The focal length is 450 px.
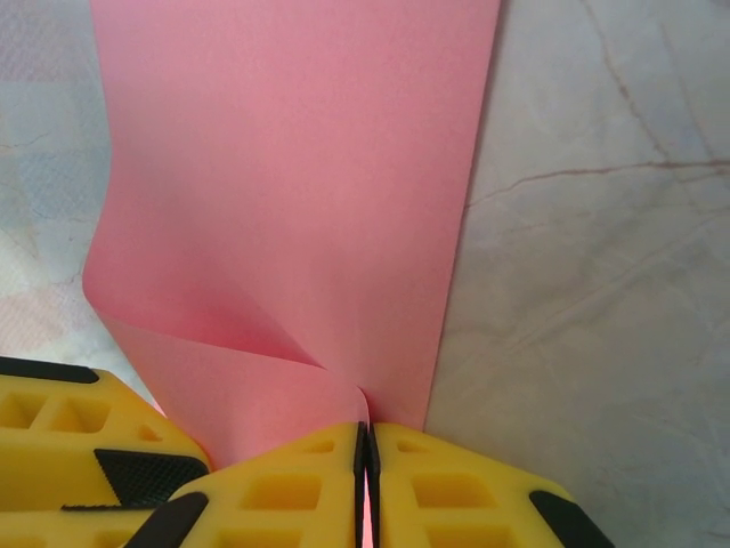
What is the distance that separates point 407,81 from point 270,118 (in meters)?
0.028

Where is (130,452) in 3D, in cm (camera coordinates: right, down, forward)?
(-4.7, 3.6, 9.1)

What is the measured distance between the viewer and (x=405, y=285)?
76 mm

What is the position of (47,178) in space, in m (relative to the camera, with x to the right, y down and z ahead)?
(-0.100, -0.031, 0.143)

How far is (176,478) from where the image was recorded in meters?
0.096

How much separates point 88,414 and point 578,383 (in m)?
0.103

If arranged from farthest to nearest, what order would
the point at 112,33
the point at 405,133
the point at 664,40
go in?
the point at 112,33, the point at 405,133, the point at 664,40

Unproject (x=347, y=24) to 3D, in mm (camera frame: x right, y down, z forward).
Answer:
(-2, -37, 66)

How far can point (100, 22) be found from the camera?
99mm

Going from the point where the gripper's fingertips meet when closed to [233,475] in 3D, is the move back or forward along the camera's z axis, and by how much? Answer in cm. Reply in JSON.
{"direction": "back", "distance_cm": 2.5}

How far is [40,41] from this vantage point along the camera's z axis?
117mm

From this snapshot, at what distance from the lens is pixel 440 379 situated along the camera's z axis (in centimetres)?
7.9

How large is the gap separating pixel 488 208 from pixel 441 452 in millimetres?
40

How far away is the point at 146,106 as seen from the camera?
3.86 inches

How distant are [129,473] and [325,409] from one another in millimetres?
43

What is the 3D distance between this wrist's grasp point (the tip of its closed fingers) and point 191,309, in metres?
0.056

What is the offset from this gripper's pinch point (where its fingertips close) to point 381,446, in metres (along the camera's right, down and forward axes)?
(0.002, -0.006, -0.016)

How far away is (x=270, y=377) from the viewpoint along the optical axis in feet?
0.338

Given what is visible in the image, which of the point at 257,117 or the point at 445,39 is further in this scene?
the point at 257,117

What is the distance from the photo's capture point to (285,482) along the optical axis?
69 millimetres

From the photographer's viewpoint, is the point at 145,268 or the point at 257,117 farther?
the point at 145,268

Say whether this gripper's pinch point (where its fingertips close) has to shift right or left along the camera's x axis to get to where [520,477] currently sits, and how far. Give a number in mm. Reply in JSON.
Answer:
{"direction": "right", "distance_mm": 22}

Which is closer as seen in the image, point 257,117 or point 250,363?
point 257,117

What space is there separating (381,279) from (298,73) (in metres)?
0.037

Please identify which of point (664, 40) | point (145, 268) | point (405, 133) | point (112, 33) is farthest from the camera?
point (145, 268)

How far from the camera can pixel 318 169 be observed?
0.255 ft

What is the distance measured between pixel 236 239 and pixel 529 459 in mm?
70
